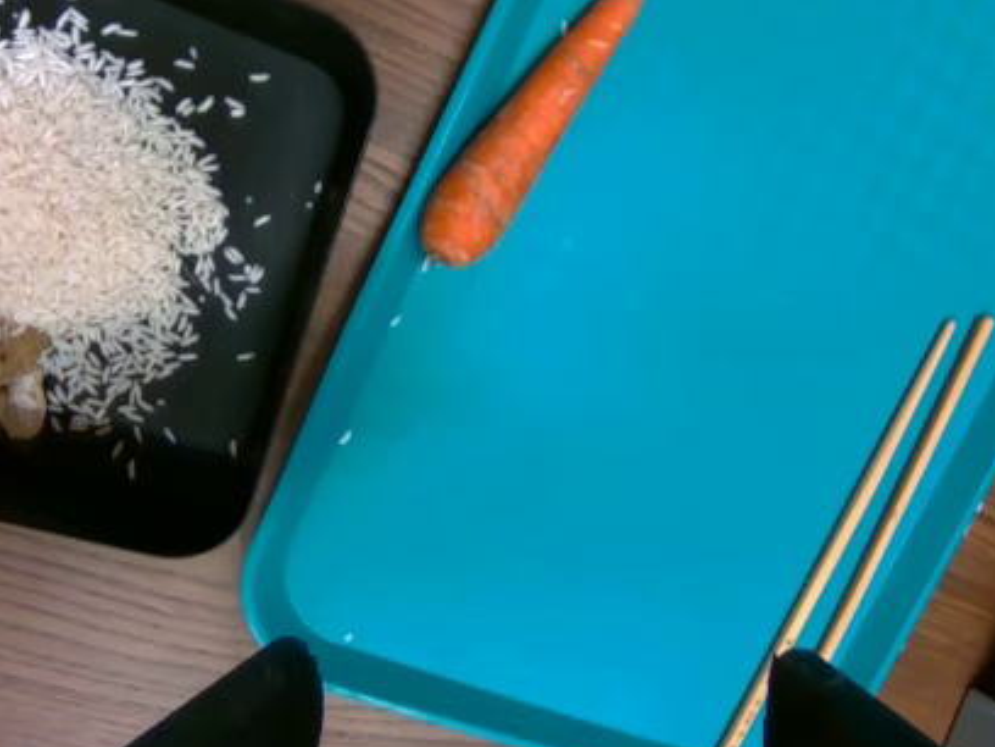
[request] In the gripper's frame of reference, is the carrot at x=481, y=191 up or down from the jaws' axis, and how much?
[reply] up: 15 mm
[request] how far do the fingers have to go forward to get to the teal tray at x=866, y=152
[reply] 282 mm
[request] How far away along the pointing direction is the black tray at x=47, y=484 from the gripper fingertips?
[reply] 169 mm
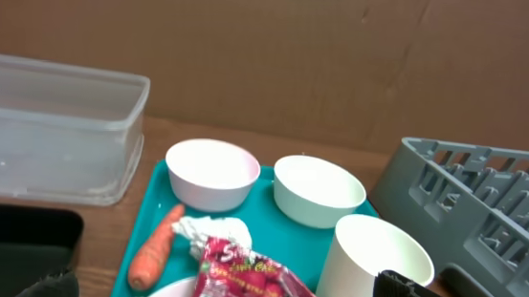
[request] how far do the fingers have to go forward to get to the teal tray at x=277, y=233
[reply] 230 mm
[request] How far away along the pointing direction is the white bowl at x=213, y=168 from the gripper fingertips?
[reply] 321 mm
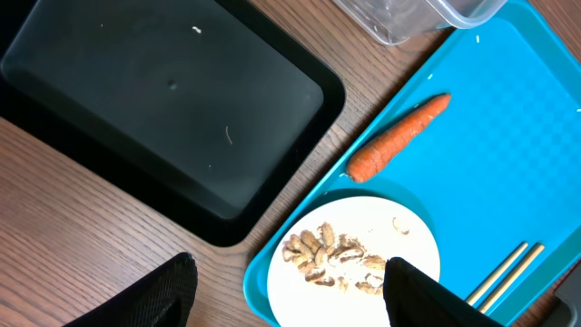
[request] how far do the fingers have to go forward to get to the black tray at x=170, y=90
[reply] 202 mm
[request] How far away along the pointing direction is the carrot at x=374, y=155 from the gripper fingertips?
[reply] 182 mm
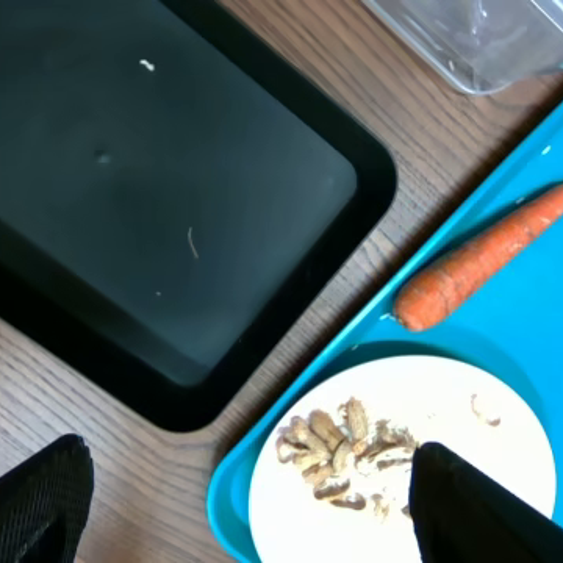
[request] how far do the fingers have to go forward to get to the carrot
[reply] 177 mm
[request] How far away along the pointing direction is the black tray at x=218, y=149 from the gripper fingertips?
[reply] 213 mm
